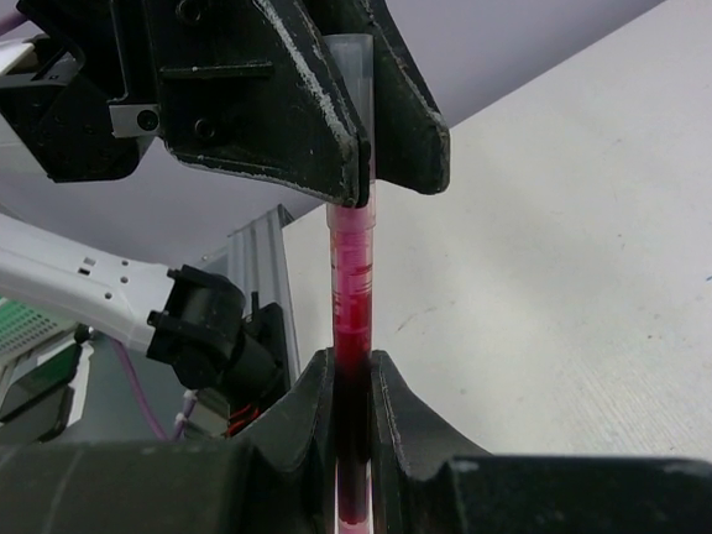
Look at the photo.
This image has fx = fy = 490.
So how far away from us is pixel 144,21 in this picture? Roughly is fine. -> 14cm
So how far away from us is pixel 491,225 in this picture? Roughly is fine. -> 49cm
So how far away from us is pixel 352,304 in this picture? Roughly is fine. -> 11cm
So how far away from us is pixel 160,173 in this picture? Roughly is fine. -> 65cm
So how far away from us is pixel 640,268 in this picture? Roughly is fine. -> 39cm
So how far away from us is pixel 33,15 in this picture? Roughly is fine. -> 20cm
